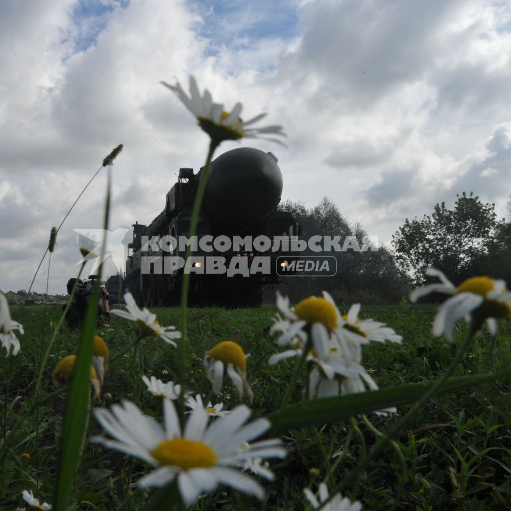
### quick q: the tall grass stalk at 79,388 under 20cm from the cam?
no

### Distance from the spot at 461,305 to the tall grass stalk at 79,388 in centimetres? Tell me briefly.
Roughly 25.9cm in a straight line.

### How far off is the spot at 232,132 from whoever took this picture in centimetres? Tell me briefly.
39.5cm or so.

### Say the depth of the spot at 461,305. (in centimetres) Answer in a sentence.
It's about 36.7cm away.

